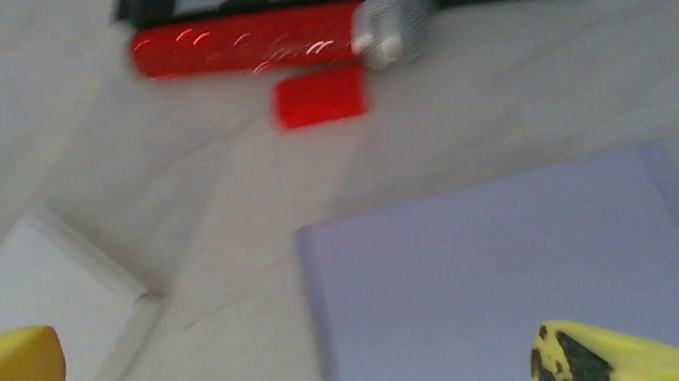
the red bar located at 245,48 forward offset from the jaw tips along the gripper's pointing direction (cm): 28.0
